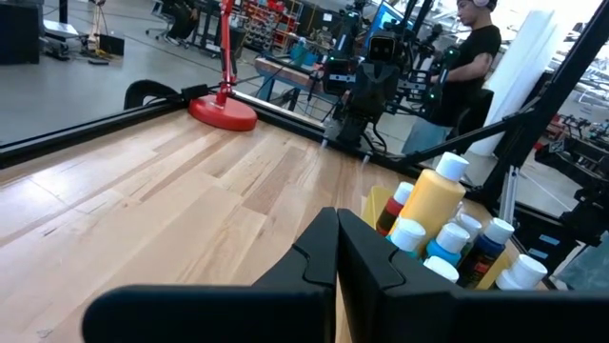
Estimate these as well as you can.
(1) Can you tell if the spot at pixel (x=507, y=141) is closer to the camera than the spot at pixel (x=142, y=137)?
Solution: Nope.
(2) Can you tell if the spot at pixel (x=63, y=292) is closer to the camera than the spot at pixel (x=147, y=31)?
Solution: Yep.
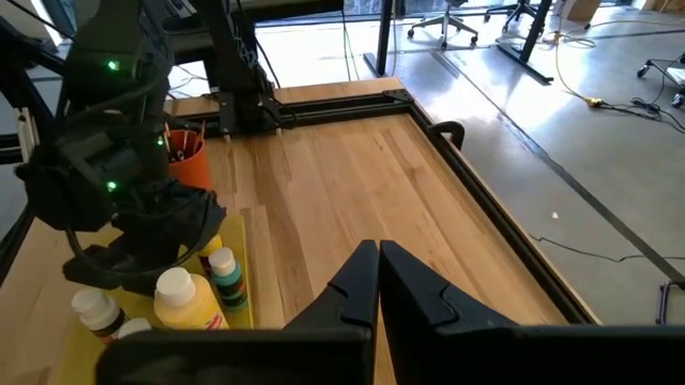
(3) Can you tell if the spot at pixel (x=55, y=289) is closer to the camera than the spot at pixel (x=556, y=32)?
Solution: Yep.
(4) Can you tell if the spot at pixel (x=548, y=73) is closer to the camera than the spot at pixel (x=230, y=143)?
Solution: Nope.
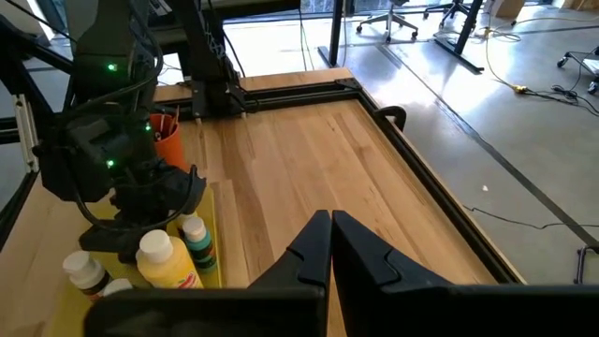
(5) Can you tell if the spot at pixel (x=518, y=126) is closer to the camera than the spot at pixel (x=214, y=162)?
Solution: Nope.
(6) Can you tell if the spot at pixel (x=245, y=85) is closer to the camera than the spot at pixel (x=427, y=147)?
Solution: Yep.
